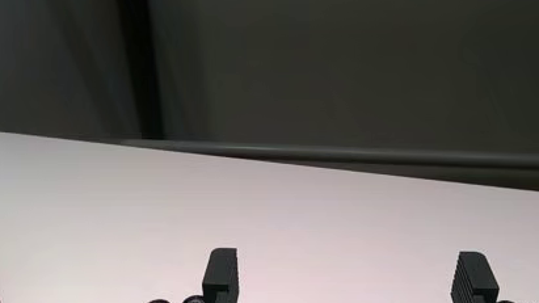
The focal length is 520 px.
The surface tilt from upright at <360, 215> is 90°.
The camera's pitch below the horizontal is 26°.
